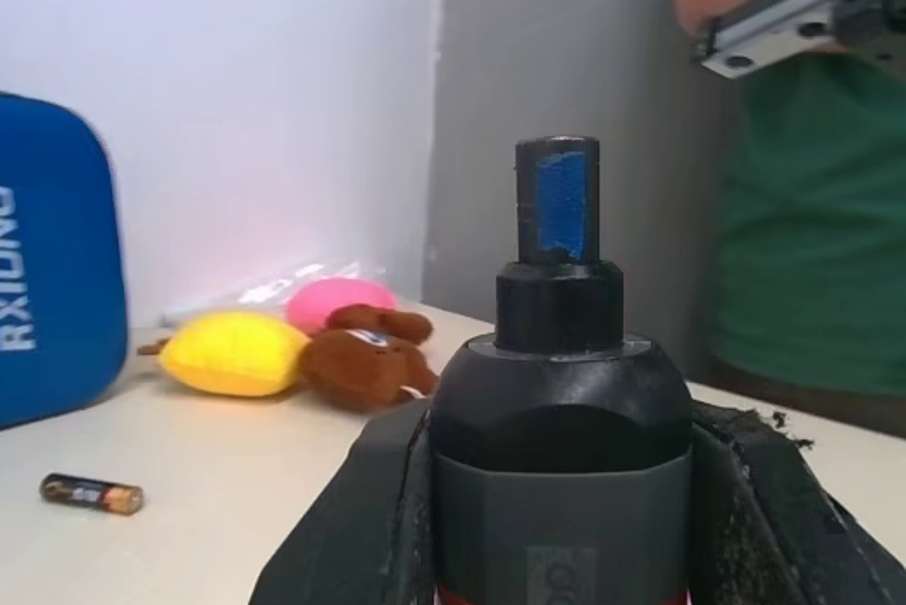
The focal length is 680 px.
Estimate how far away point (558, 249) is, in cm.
8.0
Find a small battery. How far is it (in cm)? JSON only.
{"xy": [92, 493], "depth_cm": 34.3}
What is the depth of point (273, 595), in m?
0.060
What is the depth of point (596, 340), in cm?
8.1
